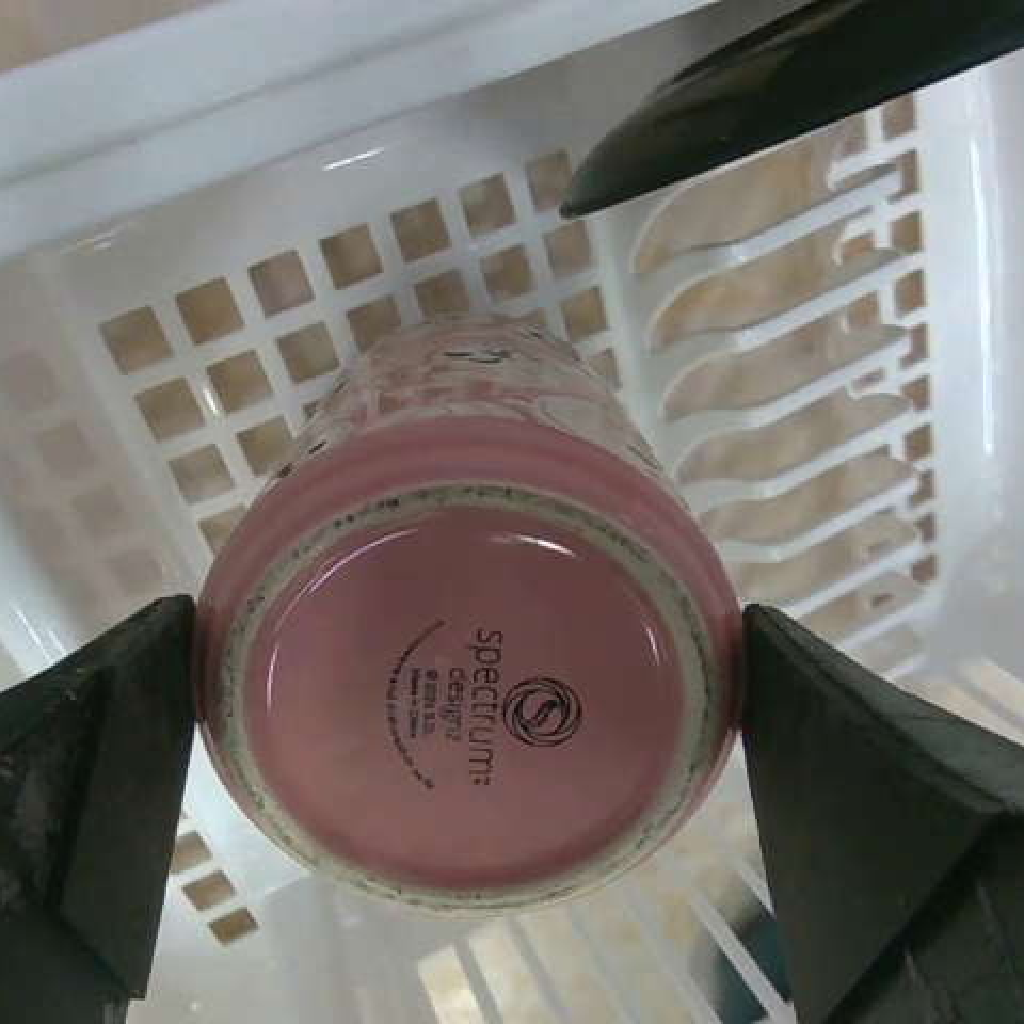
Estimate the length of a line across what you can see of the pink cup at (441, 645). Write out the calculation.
True span ≈ 8.2 cm
Endpoints: (226, 785), (677, 493)
Apparent span = sqrt((677 - 226)^2 + (785 - 493)^2) = 537 px
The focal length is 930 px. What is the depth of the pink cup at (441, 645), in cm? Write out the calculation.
Depth = focal length * true span / apparent span = 930 * 8.2 / 537 = 14.2 cm
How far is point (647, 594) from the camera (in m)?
0.132
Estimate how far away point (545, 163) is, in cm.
25.1
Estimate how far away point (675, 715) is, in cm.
13.8
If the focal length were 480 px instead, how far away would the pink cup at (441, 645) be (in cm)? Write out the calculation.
Depth = focal length * true span / apparent span = 480 * 8.2 / 537 = 7.3 cm
